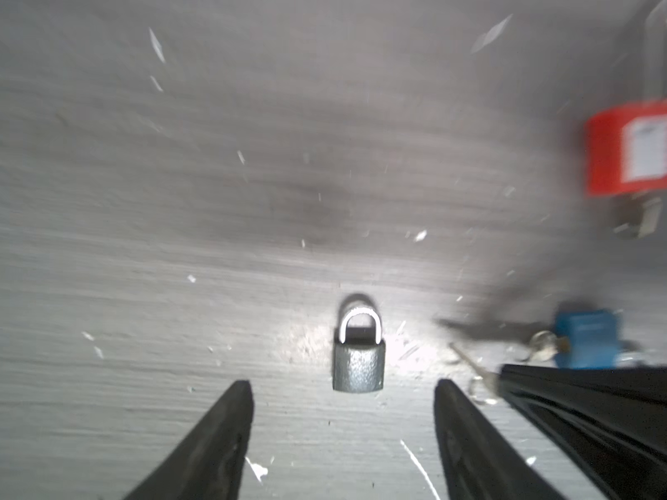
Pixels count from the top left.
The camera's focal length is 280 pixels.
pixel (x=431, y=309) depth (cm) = 18.2
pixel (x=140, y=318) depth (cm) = 17.2
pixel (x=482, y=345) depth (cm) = 18.8
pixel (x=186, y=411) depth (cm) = 18.3
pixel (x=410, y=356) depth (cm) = 18.6
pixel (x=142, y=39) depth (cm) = 14.8
